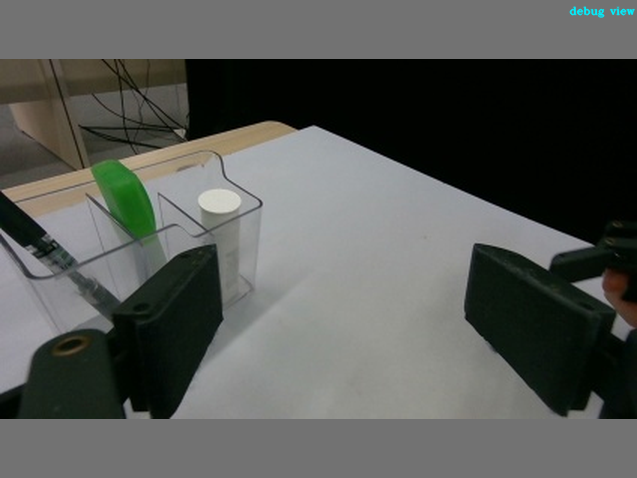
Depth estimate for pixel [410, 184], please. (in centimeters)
about 47.6 cm
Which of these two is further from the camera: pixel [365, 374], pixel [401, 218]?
pixel [401, 218]
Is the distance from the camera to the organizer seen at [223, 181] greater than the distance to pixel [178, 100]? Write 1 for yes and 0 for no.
0
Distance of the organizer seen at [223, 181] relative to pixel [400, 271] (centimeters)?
about 18.9 cm
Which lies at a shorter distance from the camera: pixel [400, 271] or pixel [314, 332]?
pixel [314, 332]
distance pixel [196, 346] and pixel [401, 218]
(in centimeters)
about 35.0 cm
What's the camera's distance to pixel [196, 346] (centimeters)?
about 8.1 cm
